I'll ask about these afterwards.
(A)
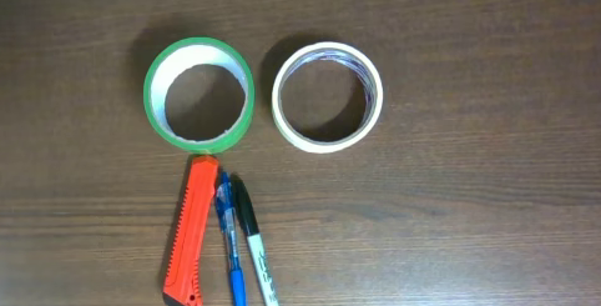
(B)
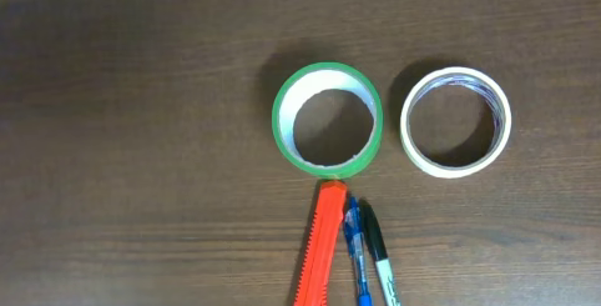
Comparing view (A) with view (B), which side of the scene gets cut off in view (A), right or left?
Left
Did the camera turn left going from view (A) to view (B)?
Yes
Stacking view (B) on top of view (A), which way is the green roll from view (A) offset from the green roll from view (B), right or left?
Left
